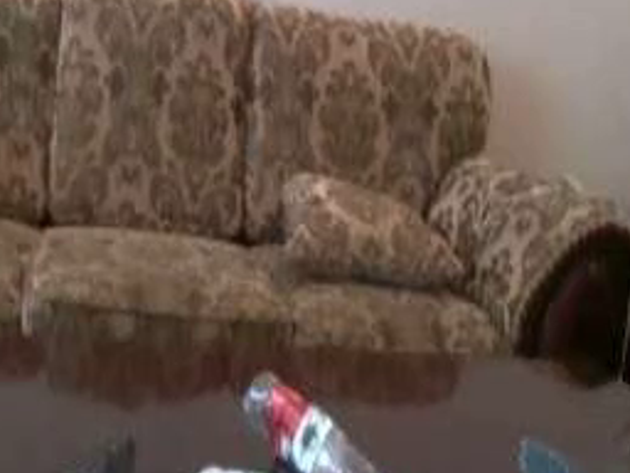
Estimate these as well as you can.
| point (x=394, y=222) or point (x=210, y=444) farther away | point (x=394, y=222) |
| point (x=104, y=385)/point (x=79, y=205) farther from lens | point (x=79, y=205) |
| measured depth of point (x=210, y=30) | 2.3 m |
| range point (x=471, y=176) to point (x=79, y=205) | 1.1 m |
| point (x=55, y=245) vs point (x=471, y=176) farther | point (x=471, y=176) |
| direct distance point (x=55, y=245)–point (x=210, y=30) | 0.7 m |
